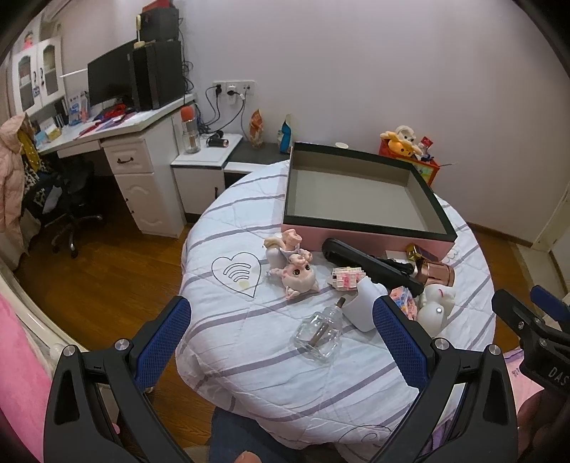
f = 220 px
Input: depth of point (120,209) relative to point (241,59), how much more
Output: It's 0.48 m farther away.
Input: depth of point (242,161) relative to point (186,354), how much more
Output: It's 0.86 m farther away.
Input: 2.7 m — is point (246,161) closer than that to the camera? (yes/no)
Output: yes
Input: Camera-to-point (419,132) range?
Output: The depth is 1.04 m.
